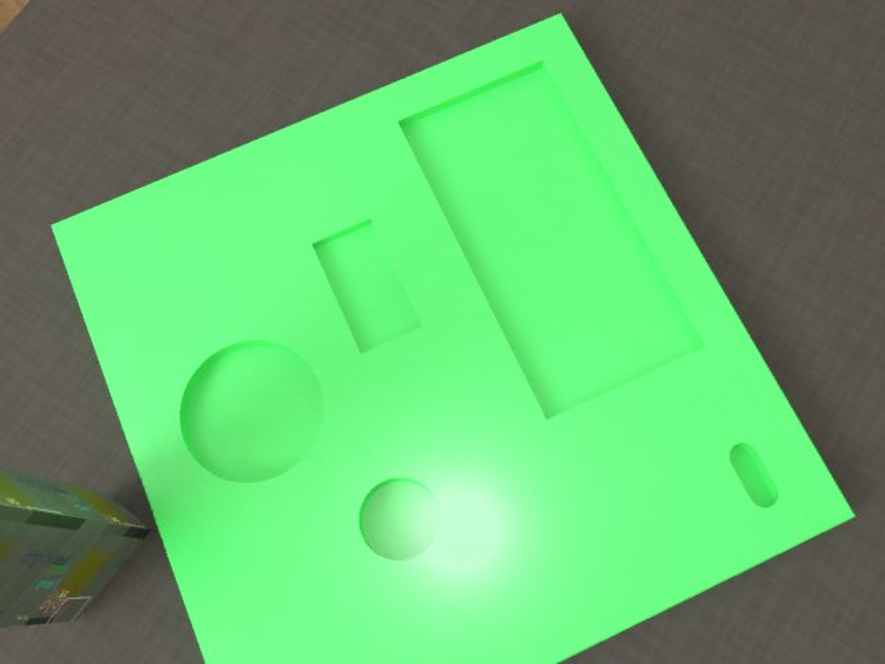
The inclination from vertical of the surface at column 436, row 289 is 90 deg.
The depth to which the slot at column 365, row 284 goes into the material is 4 mm.
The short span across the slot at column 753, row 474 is 9 mm.
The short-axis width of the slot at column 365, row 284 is 21 mm.
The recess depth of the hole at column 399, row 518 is 9 mm.
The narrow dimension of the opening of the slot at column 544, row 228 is 54 mm.
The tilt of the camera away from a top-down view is 16 deg.
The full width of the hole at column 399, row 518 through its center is 24 mm.
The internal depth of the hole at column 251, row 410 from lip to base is 7 mm.
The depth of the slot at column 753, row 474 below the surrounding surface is 6 mm.
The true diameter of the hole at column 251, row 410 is 44 mm.
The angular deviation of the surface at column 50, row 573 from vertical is 0 deg.
